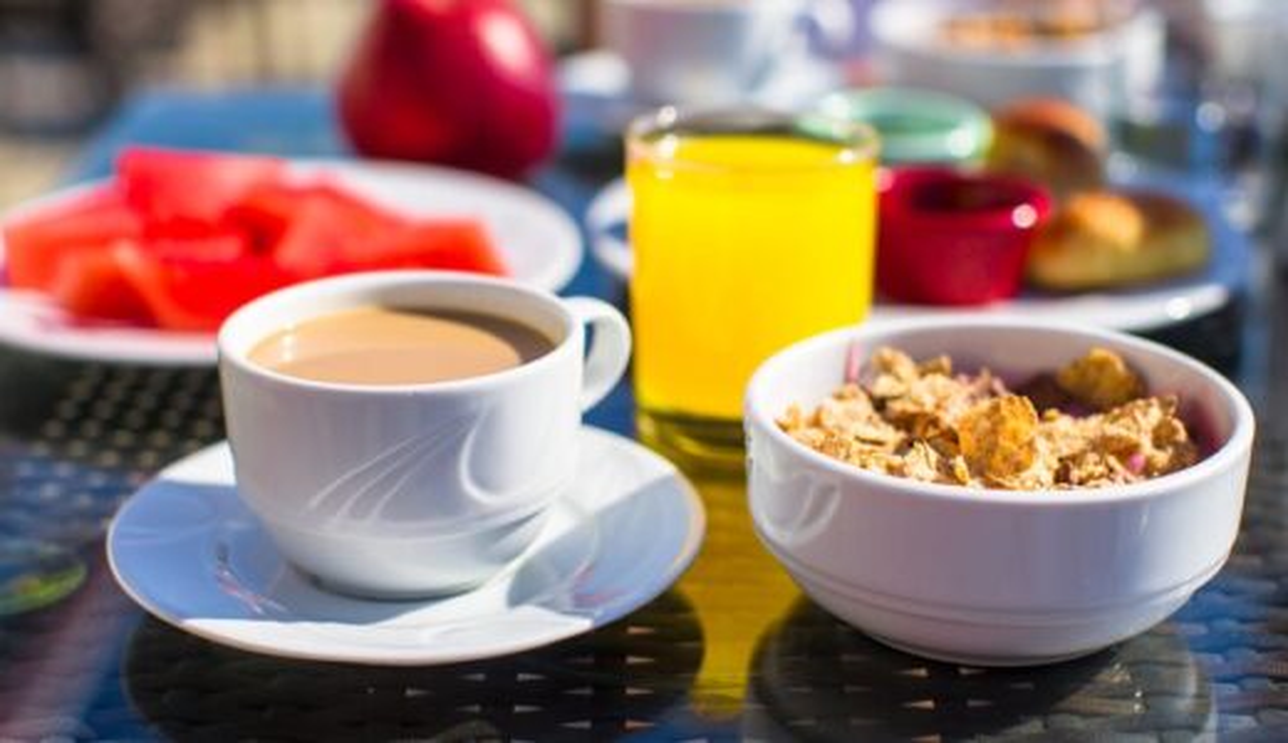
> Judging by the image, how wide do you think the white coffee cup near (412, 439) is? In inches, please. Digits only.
4.0
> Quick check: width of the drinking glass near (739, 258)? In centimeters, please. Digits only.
7.8
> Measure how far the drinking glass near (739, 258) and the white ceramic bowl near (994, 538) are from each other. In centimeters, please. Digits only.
19.9
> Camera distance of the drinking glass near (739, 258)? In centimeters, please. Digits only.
81.0
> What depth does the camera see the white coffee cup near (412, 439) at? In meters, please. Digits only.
0.664
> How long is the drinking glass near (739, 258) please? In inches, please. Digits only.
4.4
